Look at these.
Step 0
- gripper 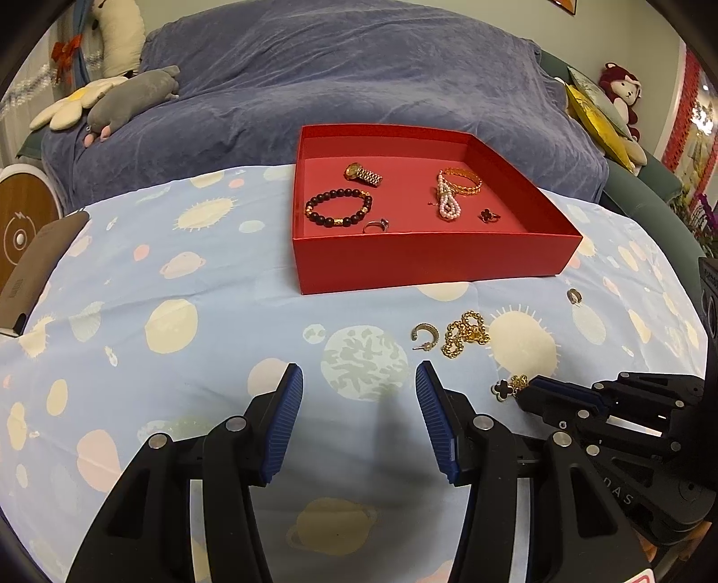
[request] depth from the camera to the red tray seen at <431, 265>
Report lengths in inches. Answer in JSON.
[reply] {"result_in": 7.3}
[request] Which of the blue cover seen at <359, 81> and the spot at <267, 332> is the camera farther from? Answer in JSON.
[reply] {"result": "blue cover seen at <359, 81>"}
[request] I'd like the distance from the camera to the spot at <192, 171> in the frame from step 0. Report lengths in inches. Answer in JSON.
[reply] {"result_in": 24.6}
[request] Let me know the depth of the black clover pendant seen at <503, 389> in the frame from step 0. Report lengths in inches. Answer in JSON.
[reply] {"result_in": 6.1}
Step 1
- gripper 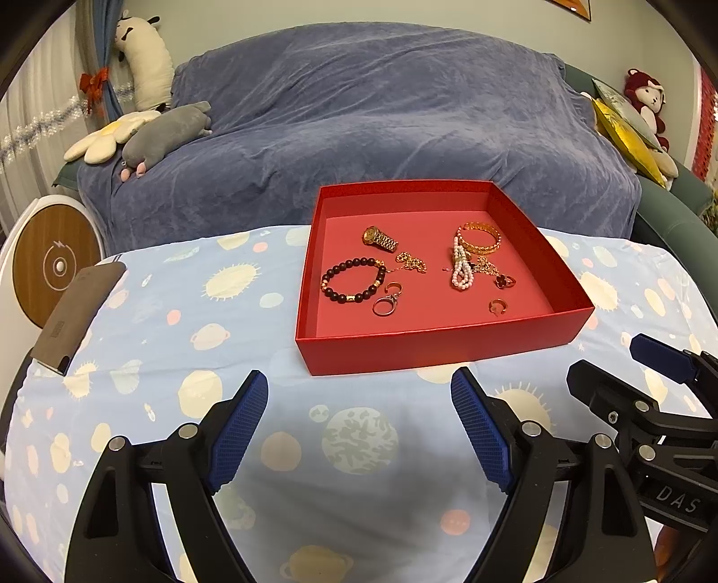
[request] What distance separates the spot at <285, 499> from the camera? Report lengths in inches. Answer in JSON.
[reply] {"result_in": 5.7}
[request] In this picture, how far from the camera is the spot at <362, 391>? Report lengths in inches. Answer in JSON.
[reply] {"result_in": 7.8}
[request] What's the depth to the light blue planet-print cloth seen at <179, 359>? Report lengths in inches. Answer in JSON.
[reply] {"result_in": 8.6}
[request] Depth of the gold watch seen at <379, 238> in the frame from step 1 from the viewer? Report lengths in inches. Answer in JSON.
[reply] {"result_in": 12.2}
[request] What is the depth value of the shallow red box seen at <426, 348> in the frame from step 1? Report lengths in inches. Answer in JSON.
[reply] {"result_in": 7.4}
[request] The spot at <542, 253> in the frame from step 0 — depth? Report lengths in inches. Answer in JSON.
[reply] {"result_in": 7.6}
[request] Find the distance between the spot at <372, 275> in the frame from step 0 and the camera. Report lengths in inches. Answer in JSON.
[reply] {"result_in": 7.2}
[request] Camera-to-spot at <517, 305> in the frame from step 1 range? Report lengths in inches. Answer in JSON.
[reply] {"result_in": 9.6}
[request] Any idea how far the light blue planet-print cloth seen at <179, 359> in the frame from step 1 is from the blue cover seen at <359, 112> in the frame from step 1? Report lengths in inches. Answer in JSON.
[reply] {"result_in": 38.5}
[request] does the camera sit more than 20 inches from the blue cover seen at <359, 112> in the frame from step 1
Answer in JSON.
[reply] {"result": true}
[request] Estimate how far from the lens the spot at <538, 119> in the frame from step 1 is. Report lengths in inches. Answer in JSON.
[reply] {"result_in": 30.9}
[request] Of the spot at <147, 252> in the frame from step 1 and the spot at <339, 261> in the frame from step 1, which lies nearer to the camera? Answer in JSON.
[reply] {"result": "spot at <339, 261> in the frame from step 1"}
